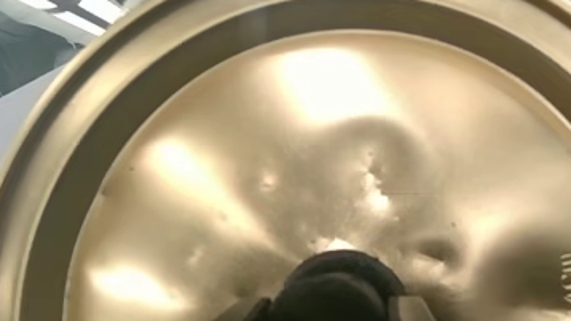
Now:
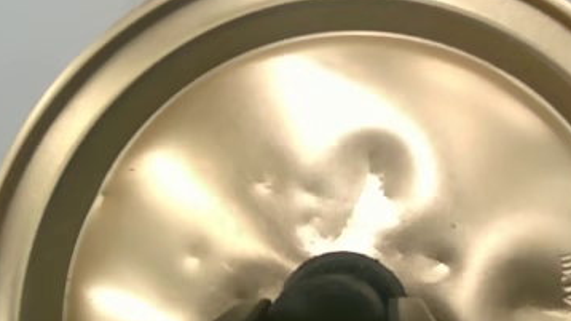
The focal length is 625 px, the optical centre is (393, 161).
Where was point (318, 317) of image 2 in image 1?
moved
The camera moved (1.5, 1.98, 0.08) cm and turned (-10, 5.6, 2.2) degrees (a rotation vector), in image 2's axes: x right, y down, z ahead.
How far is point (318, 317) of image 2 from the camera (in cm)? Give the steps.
Match in image 1: it moved, so can't triangulate
Depth ~ 11.6 cm
